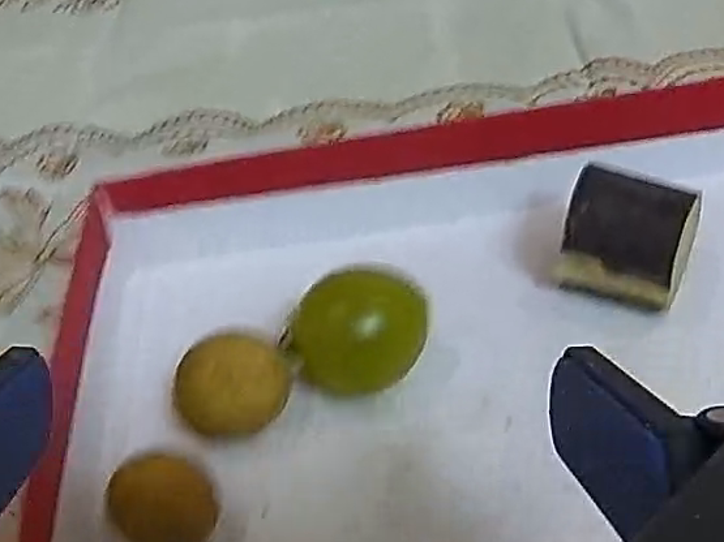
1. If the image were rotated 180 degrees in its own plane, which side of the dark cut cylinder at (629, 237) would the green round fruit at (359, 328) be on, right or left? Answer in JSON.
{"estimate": "right"}
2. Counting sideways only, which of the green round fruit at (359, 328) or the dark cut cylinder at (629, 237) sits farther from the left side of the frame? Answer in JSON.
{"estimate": "the dark cut cylinder"}
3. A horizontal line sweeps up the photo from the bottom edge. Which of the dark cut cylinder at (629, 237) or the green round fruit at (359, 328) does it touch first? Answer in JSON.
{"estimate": "the green round fruit"}
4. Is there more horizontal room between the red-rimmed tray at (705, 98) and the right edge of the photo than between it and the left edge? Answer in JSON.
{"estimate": "no"}
